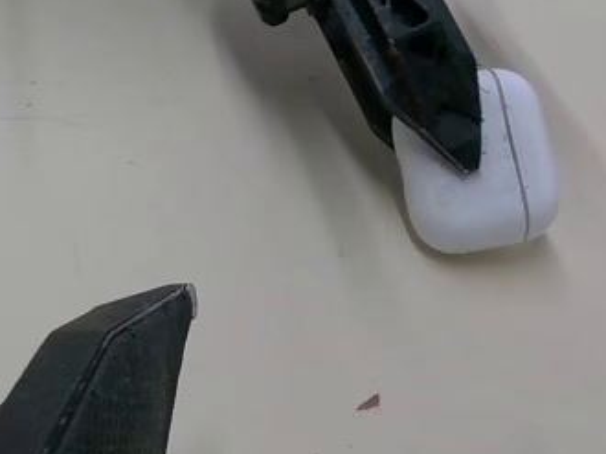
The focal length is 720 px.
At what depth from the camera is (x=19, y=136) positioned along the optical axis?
22.5 cm

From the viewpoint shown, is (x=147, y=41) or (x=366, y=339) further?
(x=147, y=41)

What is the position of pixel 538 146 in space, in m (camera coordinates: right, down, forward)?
(0.074, -0.025, 0.217)

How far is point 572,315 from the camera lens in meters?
0.22

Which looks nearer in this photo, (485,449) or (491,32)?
(485,449)

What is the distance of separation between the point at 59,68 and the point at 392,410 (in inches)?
6.15

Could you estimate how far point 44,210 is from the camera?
209 mm

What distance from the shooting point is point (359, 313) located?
204 millimetres

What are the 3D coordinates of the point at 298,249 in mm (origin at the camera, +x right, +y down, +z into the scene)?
(-1, 6, 214)

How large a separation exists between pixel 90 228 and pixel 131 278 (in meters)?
0.02

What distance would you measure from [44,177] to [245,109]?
0.07 meters

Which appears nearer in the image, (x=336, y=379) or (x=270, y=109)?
(x=336, y=379)

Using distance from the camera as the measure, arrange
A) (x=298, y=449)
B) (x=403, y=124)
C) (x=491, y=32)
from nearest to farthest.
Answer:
(x=298, y=449)
(x=403, y=124)
(x=491, y=32)

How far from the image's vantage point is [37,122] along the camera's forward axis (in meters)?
0.23

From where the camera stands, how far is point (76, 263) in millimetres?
199

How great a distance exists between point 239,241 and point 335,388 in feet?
0.17

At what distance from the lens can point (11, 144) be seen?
0.730ft

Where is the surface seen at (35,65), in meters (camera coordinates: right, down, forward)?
(-0.087, -0.053, 0.245)

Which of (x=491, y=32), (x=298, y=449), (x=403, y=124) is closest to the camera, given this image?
(x=298, y=449)

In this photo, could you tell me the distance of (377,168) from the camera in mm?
243

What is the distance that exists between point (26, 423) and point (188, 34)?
0.727 ft

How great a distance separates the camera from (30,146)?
0.22 m
